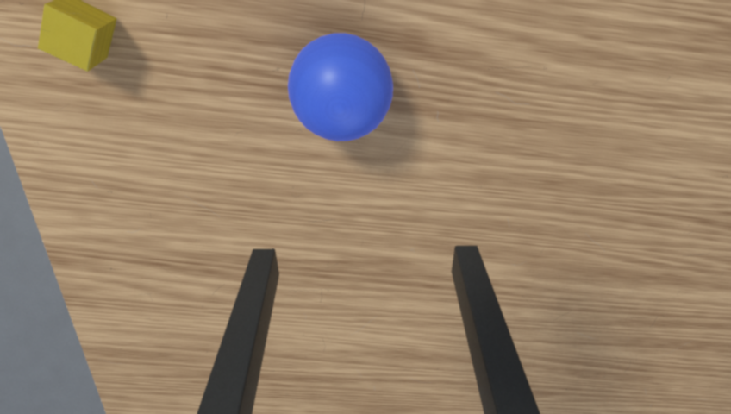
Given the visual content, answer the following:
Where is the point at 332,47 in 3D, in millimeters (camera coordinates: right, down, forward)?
(-16, -78, 224)

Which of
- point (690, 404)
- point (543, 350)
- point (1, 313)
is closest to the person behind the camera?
point (543, 350)

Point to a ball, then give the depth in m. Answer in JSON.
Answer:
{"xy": [340, 87], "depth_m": 0.221}

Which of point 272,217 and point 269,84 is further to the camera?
point 272,217

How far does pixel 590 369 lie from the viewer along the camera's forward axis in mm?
447

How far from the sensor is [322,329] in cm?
40.7

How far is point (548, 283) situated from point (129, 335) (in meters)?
0.367

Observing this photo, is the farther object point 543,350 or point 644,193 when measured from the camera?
point 543,350

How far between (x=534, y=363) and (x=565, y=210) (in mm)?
182

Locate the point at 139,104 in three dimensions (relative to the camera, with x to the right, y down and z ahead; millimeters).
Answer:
(-140, -63, 282)

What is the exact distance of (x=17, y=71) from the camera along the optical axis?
0.269 metres

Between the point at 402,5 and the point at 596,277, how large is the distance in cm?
26.8

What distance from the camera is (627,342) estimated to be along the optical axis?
1.390 feet

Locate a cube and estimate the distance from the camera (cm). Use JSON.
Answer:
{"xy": [76, 33], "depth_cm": 23.3}

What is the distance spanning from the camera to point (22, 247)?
1.501m

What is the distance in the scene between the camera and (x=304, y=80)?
226 millimetres

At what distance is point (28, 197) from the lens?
321mm

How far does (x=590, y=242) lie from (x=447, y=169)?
0.443 ft

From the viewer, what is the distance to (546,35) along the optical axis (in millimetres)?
262
